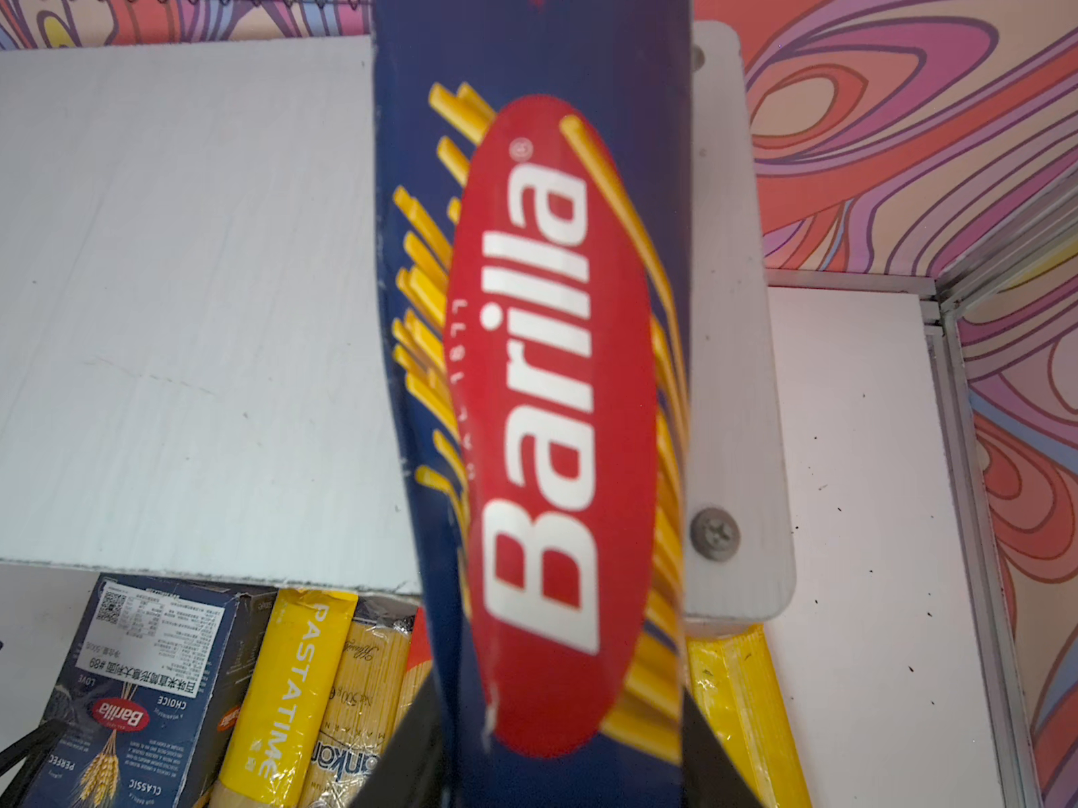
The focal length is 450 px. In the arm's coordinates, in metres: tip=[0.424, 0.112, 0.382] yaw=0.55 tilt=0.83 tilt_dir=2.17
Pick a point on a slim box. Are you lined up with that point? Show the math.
Slim box: pixel (554, 351)
Where the gripper would land if lowered vertically: (555, 651)
Error right in the image ≈ 0.002 m
Error up in the image ≈ 0.042 m
Image right, in the arm's axes = (cos(yaw), sin(yaw)) = (cos(0.55), sin(0.55)) = (0.853, 0.523)
Image up, in the arm's axes = (-sin(yaw), cos(yaw)) = (-0.523, 0.853)
Move = error right × image right + error up × image up = 0.002 × (0.853, 0.523) + 0.042 × (-0.523, 0.853) = (-0.020, 0.037) m
Target = tip + move = (0.424, 0.112) + (-0.020, 0.037) = (0.404, 0.149) m
Length of the move = √((-0.020)² + 0.037²) = 0.042 m
Lined up (within 0.02 m)? 0.042 ≥ 0.02, so no
